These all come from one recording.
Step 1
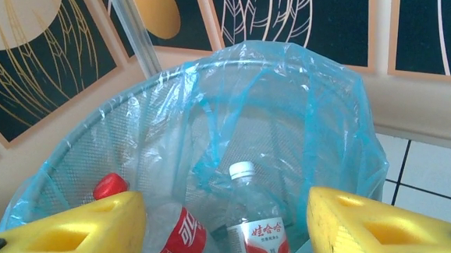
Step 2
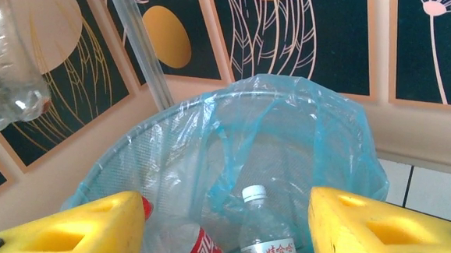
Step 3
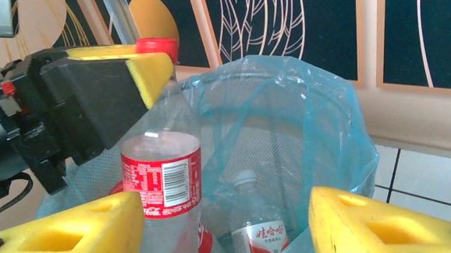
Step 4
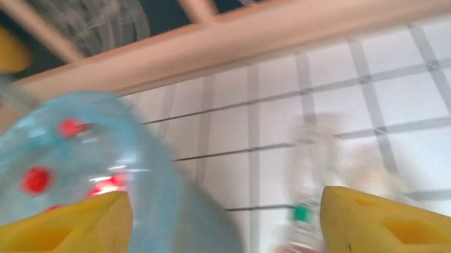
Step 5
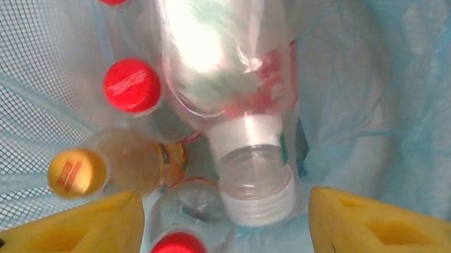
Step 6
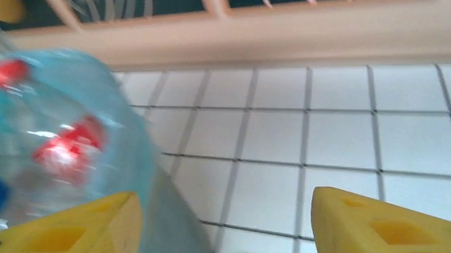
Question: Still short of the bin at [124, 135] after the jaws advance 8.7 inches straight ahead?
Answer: No.

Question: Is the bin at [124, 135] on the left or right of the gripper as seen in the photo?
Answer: left

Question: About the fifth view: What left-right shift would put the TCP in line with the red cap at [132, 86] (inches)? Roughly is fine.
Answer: left 2

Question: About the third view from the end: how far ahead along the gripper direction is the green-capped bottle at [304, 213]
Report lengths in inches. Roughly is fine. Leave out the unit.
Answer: 9

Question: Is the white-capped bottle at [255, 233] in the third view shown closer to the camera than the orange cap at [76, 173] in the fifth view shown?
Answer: No.

